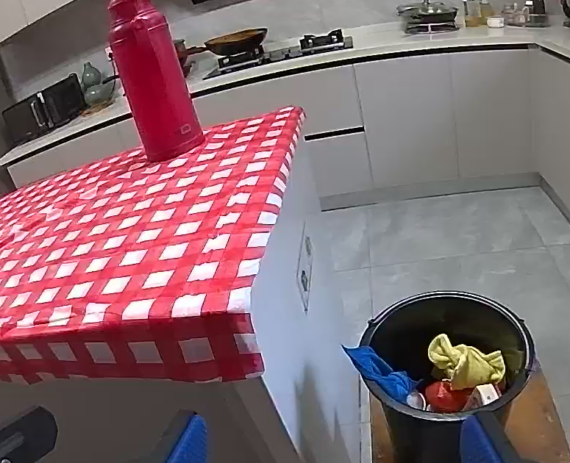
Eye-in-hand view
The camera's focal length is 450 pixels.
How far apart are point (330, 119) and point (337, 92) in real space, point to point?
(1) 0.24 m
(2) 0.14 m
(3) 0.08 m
2
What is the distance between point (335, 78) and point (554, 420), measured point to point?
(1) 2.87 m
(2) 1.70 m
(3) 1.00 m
2
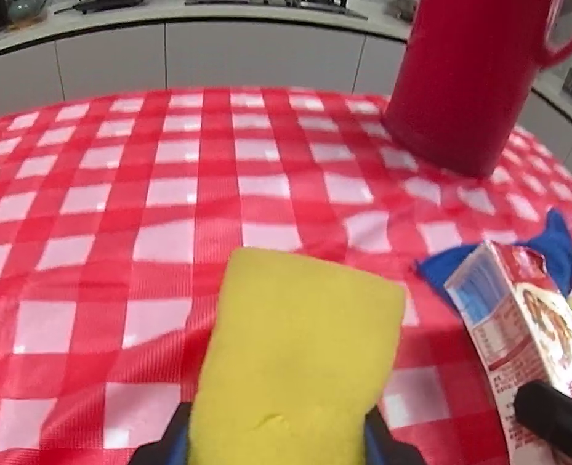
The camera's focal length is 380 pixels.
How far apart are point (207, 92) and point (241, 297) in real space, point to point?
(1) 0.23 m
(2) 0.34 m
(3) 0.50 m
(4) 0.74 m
2
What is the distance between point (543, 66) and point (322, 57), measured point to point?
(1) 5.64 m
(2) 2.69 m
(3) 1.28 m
3
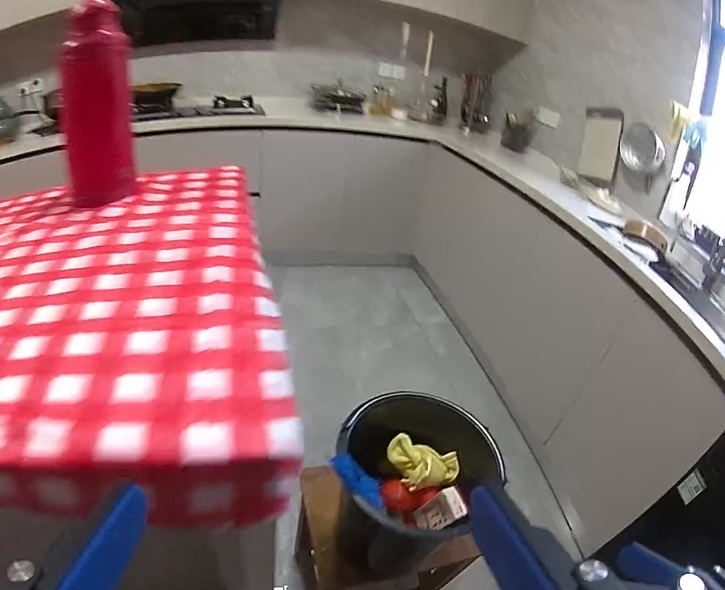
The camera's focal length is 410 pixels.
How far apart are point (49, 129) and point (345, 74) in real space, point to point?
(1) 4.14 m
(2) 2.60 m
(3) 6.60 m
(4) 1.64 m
4
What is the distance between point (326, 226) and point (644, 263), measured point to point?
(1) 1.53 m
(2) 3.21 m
1
